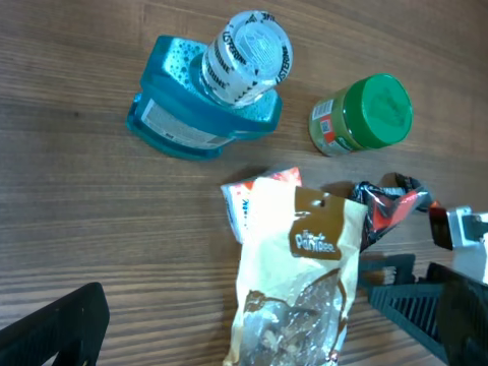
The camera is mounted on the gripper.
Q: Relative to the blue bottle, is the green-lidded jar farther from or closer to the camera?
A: Farther.
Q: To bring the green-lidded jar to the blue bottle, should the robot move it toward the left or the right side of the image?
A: Left.
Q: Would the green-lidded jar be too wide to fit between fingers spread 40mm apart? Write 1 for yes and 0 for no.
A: 1
